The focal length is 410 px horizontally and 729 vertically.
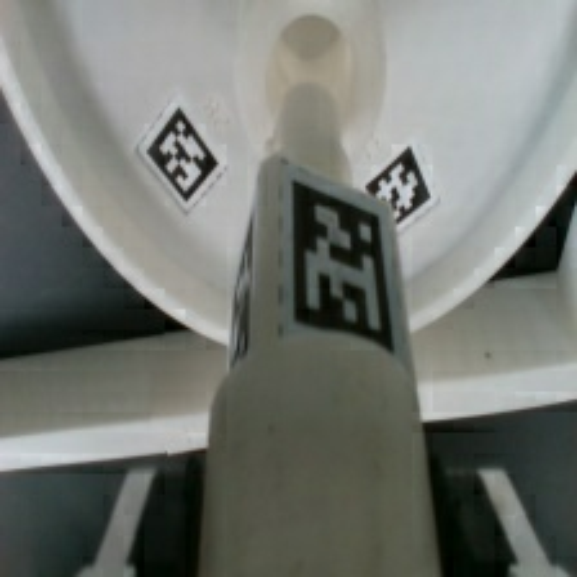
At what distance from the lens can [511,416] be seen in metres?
0.26

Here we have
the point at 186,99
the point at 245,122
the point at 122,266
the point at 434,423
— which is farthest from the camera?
the point at 434,423

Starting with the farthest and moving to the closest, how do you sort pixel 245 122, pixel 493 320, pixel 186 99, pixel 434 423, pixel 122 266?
1. pixel 434 423
2. pixel 493 320
3. pixel 122 266
4. pixel 186 99
5. pixel 245 122

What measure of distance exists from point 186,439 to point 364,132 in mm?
136

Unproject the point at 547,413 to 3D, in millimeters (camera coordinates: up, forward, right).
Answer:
(-46, 257, 161)

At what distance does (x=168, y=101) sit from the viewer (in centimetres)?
15.6

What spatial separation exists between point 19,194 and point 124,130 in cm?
6.0

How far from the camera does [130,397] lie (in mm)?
222

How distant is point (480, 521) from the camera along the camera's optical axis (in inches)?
3.11

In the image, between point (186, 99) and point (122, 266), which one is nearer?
point (186, 99)

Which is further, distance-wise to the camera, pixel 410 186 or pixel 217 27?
pixel 410 186

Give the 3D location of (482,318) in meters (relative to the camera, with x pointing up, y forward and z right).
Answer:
(-0.010, 0.204, 0.095)

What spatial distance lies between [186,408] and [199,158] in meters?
0.09

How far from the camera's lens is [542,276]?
20.3 centimetres

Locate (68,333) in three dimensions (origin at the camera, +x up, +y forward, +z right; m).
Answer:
(-0.016, 0.226, -0.124)

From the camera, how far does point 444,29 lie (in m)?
0.14

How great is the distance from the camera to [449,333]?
205mm

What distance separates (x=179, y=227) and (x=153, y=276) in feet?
0.06

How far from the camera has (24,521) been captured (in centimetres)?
34.9

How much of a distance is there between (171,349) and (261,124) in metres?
0.12

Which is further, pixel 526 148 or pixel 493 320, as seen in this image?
pixel 493 320

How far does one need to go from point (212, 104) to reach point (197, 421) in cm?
10.2

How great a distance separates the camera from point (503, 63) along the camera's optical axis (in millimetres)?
146
